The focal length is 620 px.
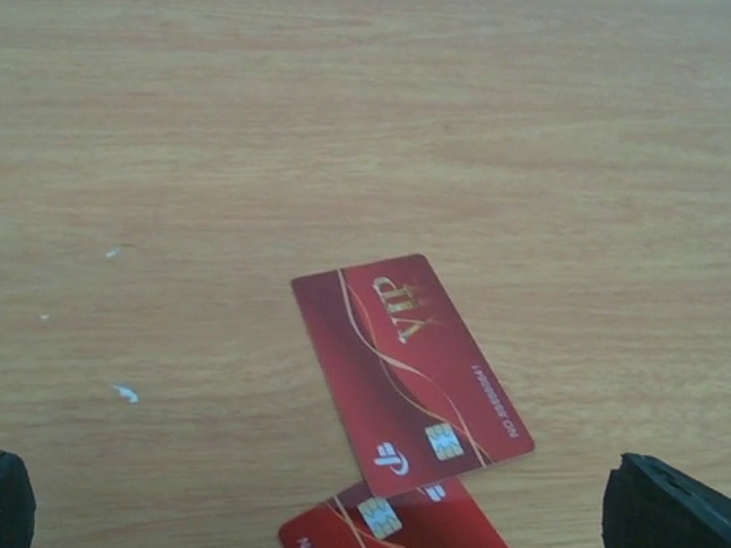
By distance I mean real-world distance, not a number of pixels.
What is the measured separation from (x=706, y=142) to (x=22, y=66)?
343 millimetres

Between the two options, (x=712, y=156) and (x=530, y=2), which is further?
(x=530, y=2)

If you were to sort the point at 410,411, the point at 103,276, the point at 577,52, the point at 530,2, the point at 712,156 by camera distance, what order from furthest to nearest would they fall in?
the point at 530,2
the point at 577,52
the point at 712,156
the point at 103,276
the point at 410,411

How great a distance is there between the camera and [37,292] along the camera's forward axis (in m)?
0.206

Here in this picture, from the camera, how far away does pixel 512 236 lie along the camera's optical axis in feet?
0.836

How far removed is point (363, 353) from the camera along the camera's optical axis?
0.679 ft

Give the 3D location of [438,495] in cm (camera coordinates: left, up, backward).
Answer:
(-2.1, -6.3, -17.8)

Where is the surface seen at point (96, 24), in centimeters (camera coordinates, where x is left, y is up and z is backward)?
(14.9, 13.9, -33.0)

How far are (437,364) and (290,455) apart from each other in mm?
58

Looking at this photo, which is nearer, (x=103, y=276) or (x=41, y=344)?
(x=41, y=344)

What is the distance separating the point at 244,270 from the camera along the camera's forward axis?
0.225m

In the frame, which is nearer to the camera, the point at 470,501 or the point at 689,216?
the point at 470,501

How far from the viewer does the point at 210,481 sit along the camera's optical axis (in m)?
0.171

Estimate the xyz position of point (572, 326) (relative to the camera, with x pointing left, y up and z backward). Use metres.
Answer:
(-0.074, -0.019, -0.227)

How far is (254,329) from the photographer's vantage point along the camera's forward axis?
0.208 m

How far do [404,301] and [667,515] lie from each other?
14.7 centimetres

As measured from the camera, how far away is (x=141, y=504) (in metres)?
0.164

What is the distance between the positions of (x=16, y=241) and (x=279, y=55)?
0.567 feet

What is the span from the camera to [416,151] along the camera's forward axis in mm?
285

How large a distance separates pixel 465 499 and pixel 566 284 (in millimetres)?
99

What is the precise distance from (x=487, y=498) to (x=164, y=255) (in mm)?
138

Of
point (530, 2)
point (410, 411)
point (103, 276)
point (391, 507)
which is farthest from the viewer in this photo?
point (530, 2)

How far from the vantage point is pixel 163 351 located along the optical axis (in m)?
0.197
